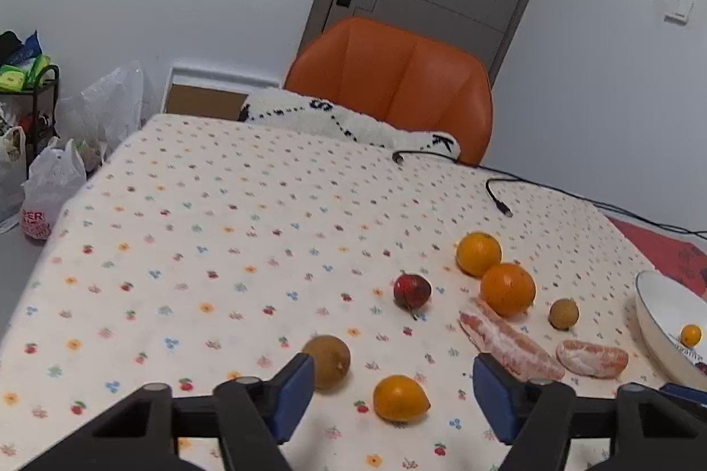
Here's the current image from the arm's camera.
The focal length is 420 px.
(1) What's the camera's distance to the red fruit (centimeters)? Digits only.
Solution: 28.2
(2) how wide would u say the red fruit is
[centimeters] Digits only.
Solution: 2.6
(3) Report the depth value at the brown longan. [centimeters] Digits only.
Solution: 20.2
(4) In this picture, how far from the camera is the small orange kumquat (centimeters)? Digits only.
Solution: 20.3
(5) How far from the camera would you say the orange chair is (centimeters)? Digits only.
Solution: 94.5
